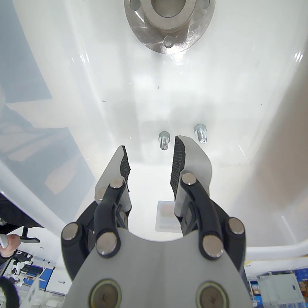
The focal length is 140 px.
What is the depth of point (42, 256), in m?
3.903
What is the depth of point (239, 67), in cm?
10.6
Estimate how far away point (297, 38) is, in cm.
8.8
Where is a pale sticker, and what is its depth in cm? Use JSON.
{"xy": [166, 215], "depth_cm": 13.5}
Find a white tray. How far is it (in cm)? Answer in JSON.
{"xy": [272, 116], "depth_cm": 12.8}
